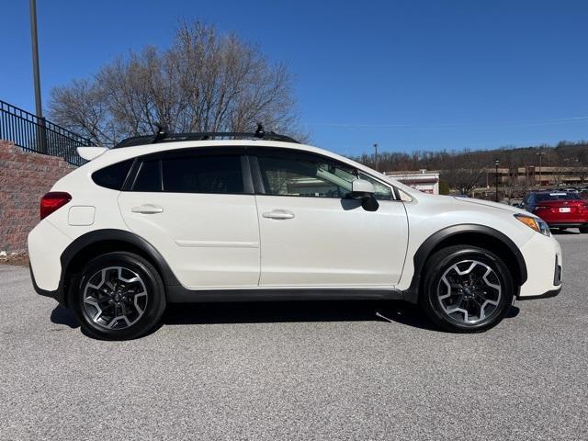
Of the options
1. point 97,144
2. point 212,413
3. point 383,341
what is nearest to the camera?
point 212,413

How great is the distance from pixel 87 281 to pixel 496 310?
369 cm

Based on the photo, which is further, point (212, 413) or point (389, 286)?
point (389, 286)

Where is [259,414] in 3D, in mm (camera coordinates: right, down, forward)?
(-210, 1185, 2742)

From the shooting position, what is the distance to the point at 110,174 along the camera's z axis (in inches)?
163

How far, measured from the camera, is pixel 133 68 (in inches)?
878

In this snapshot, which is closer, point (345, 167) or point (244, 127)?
point (345, 167)

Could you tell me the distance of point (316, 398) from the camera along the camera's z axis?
2941 mm

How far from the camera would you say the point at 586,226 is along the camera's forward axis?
15.0 metres

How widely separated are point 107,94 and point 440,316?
1029 inches

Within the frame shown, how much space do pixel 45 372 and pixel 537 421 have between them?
11.1ft

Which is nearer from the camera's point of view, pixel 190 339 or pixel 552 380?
pixel 552 380

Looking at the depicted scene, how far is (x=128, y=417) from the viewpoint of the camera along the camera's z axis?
8.94ft

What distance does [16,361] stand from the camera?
362 centimetres

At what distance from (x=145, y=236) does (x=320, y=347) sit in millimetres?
1808

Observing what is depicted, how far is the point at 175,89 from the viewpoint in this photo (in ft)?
68.8

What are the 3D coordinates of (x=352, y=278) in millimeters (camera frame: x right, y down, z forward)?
(530, 530, 4086)

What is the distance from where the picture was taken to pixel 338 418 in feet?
8.80

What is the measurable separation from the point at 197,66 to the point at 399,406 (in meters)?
19.7

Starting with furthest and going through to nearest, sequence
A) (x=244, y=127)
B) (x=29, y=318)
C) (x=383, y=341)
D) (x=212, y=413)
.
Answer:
(x=244, y=127), (x=29, y=318), (x=383, y=341), (x=212, y=413)

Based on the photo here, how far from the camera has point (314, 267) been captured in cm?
406

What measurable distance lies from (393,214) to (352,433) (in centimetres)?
207

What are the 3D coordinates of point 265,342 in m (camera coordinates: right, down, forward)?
(-0.25, 1.08, 3.98)
